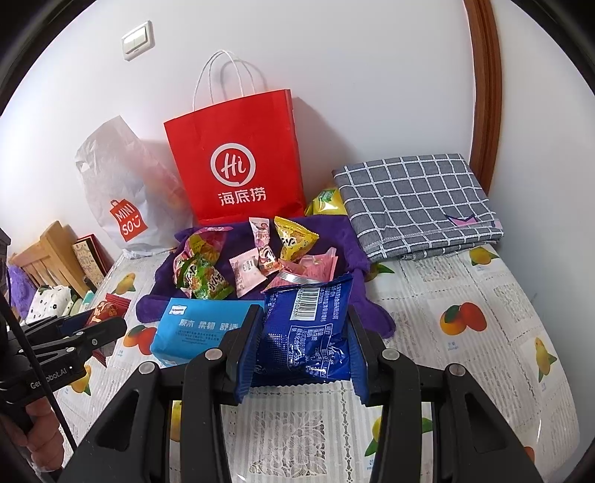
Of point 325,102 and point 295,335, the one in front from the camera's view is point 295,335.
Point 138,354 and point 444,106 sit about 77.7 cm from each other.
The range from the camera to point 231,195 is 41.5 cm.
